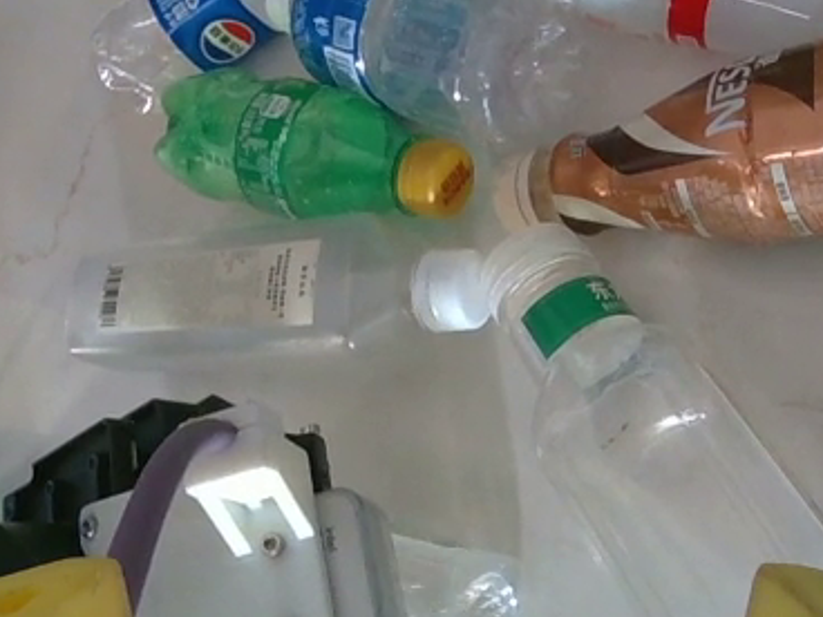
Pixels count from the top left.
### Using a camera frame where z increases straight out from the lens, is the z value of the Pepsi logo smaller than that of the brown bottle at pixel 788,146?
no

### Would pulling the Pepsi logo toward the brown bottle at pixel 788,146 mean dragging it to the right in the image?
yes

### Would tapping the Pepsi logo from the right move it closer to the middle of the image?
no

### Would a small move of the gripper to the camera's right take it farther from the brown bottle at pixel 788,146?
no

